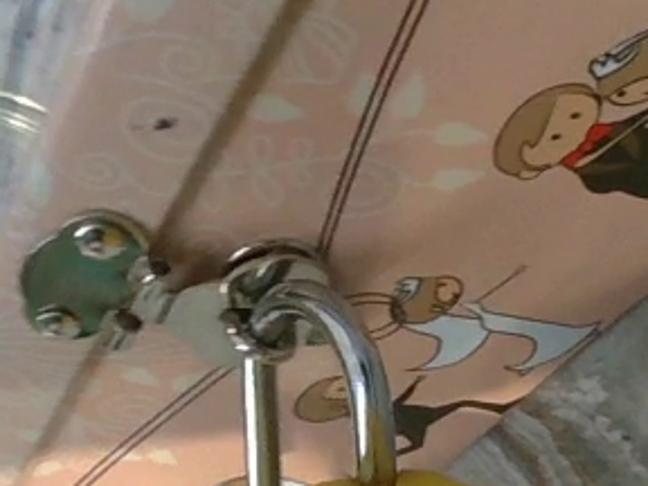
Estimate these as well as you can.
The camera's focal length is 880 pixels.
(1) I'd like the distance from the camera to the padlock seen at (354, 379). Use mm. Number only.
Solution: 91
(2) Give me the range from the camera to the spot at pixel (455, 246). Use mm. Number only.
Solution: 106
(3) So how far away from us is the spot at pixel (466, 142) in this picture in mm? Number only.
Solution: 93
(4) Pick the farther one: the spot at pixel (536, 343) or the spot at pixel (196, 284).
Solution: spot at pixel (536, 343)
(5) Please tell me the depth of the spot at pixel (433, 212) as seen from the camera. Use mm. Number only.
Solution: 101
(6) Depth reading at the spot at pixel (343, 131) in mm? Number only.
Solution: 89
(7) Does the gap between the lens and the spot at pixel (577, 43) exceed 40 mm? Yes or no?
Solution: Yes
